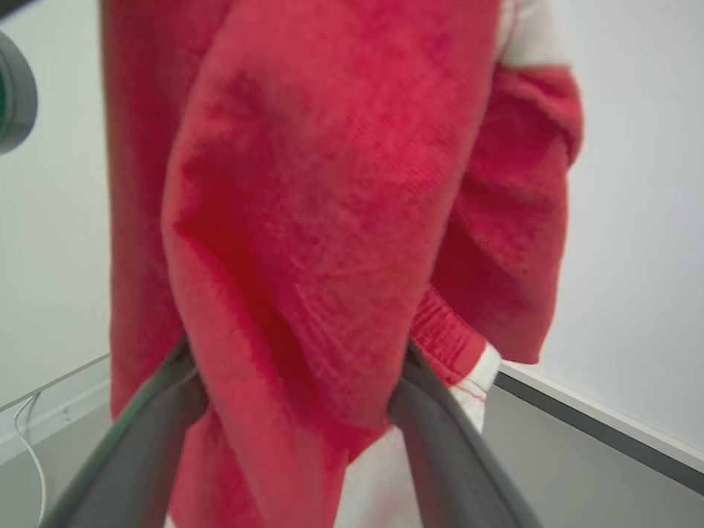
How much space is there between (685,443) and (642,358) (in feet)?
0.495

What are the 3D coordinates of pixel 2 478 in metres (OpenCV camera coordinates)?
(-0.506, 0.311, 0.416)

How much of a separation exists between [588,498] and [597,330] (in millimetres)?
250

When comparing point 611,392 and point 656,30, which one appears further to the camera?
point 611,392

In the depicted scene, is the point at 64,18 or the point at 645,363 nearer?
the point at 64,18

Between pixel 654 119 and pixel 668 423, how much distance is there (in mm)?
443

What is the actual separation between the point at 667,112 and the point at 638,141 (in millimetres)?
39

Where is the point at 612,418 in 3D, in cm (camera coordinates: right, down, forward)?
(42.9, 25.6, 62.7)

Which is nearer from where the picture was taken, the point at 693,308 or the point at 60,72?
the point at 60,72

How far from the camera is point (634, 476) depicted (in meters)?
0.565

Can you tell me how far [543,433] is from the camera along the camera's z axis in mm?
639

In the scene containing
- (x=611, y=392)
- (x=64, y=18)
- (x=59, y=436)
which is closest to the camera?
(x=64, y=18)

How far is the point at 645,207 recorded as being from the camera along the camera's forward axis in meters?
0.506

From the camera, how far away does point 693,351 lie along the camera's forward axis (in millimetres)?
524

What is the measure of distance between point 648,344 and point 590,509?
9.92 inches

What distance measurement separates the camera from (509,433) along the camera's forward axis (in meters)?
0.643

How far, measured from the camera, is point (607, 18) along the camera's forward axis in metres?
0.462

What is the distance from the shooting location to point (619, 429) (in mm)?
626

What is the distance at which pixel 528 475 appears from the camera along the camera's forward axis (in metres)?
0.573

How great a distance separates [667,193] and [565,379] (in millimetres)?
339

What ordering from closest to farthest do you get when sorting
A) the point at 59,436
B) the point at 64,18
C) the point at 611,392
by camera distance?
the point at 64,18
the point at 59,436
the point at 611,392

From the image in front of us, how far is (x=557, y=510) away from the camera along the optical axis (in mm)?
525

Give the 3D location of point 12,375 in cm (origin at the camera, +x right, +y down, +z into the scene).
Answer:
(-53.7, 17.4, 47.6)
